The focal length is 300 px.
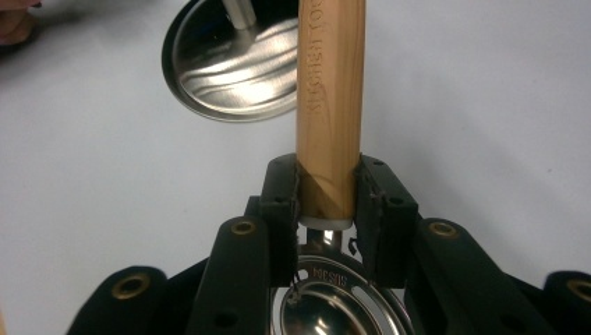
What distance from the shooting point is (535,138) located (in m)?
0.182

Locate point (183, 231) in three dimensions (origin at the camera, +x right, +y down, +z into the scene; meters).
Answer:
(-0.071, 0.041, 0.193)

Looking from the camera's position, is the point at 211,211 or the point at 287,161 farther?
the point at 211,211

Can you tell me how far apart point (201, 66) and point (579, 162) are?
0.255 metres

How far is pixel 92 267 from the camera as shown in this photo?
19.3cm

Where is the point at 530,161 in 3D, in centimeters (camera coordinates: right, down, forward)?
(13.9, -0.3, 17.8)

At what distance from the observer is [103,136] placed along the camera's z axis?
8.96 inches

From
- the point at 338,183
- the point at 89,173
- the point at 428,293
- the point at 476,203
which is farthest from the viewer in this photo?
the point at 89,173

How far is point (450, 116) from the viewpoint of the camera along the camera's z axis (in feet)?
0.636

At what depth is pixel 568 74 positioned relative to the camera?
19.3cm

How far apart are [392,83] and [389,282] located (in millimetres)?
162

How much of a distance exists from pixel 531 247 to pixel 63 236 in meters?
0.288

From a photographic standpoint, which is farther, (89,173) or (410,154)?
(89,173)

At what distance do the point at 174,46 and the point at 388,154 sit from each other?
187 mm

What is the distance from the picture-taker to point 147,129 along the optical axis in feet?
0.735

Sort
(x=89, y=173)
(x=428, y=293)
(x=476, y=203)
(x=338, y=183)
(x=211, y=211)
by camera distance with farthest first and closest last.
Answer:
1. (x=89, y=173)
2. (x=211, y=211)
3. (x=476, y=203)
4. (x=338, y=183)
5. (x=428, y=293)

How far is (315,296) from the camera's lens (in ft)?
0.293

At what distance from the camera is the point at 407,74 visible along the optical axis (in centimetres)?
20.9

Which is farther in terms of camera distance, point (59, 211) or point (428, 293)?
point (59, 211)

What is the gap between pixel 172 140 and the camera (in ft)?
0.713

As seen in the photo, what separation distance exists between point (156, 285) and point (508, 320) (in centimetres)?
6.2

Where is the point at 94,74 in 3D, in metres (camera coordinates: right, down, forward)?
(-0.168, -0.077, 0.251)

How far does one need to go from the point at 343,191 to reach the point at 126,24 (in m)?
0.273
